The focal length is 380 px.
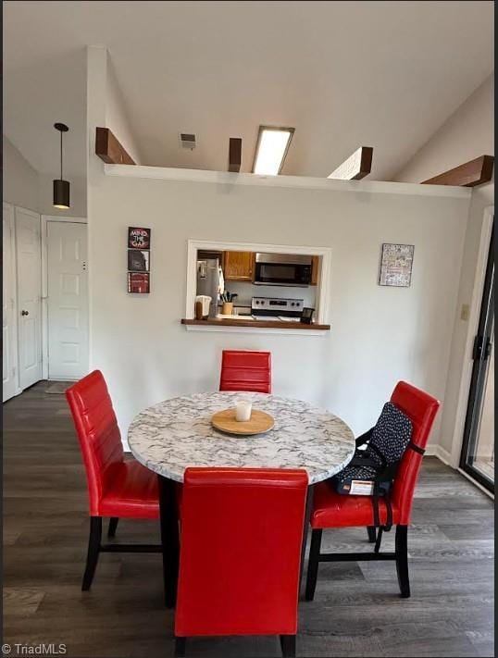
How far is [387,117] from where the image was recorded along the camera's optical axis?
3.33 meters

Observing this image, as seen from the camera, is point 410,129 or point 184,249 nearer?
point 184,249

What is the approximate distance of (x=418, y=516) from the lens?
2.42m

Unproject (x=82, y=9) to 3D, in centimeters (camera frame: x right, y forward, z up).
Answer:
(-52, 121, 101)

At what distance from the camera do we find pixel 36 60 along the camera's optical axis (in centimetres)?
268

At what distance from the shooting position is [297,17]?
1.05 metres

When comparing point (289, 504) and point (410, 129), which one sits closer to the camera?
point (289, 504)

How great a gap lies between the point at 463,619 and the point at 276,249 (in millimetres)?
2398

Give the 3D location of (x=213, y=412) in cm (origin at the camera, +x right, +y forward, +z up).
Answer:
(-19, 201, -44)

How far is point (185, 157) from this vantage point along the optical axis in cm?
404

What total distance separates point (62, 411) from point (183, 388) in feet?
5.38

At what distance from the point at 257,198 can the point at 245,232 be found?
0.89ft

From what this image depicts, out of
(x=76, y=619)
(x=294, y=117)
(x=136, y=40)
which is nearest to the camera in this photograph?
(x=76, y=619)

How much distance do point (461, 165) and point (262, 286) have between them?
2902 millimetres

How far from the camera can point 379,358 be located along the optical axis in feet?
10.5

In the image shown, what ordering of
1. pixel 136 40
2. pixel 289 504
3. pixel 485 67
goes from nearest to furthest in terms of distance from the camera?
pixel 289 504, pixel 136 40, pixel 485 67

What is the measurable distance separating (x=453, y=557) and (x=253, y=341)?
1.86 m

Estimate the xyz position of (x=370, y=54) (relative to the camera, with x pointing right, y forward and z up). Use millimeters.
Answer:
(749, 2361, 1691)

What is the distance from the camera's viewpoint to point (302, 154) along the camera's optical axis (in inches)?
155

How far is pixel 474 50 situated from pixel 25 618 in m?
3.58

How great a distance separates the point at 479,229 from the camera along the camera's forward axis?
2.93 metres

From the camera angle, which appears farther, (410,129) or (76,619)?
(410,129)

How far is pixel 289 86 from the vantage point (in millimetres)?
2918
